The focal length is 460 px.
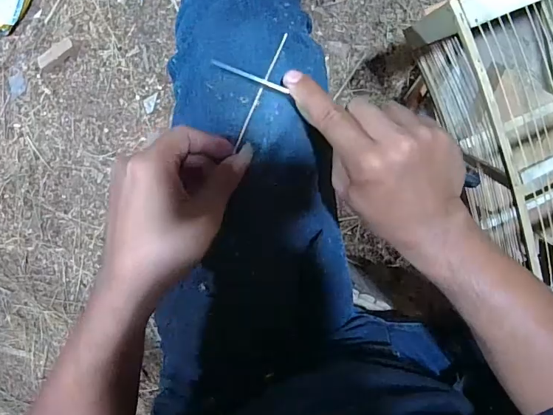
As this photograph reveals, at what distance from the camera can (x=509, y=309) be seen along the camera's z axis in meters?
0.309

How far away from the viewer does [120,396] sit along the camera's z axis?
0.333 metres

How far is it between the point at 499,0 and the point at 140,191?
1.062 feet

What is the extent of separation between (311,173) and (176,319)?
0.672 ft

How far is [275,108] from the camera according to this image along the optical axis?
13.34 inches

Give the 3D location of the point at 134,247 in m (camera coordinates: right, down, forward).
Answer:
(-0.093, 0.026, 0.288)

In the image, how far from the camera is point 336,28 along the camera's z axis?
76.2 centimetres

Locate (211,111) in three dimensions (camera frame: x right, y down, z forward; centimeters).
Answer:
(-4.9, -7.3, 34.0)

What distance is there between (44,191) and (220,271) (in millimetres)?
612

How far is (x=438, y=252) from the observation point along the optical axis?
316mm

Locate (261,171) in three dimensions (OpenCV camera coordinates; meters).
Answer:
(-0.012, -0.028, 0.354)

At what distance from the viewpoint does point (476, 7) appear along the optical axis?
32.5cm

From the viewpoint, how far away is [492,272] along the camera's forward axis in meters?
0.312

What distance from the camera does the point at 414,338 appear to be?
524 millimetres

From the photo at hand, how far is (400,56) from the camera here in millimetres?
716
